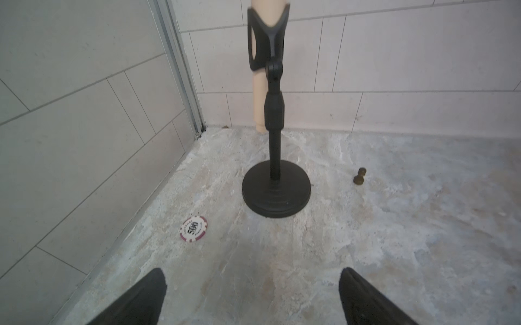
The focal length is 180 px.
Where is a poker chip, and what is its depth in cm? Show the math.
Position in the image: (193, 228)
Opposite edges: (187, 218), (199, 238)
Apparent span = sqrt((199 - 187)**2 + (238 - 218)**2) = 23 px
Real span ~ 3.6 cm
Depth = focal length * real span / apparent span = 180 * 3.6 / 23 = 28.2 cm
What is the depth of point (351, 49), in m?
0.337
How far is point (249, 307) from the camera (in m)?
0.192
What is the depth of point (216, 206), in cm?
29.2
